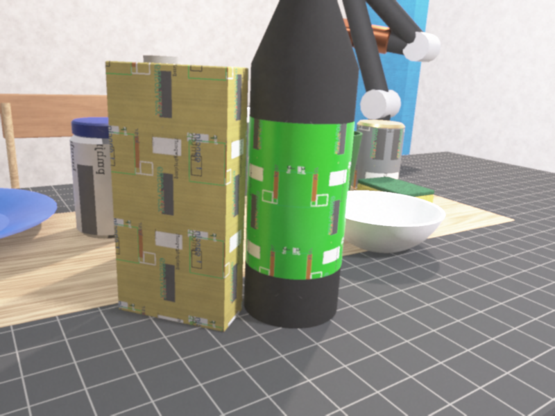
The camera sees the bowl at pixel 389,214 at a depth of 568 mm.
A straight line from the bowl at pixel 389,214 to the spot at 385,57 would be 1911 mm long.
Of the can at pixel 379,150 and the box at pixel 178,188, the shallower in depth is the box.
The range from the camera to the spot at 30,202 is 568 mm.
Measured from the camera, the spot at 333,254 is 342 mm away.
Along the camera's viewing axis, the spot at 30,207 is 553 mm out.
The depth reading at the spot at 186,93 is 296 mm.
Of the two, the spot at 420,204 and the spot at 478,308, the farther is the spot at 420,204.
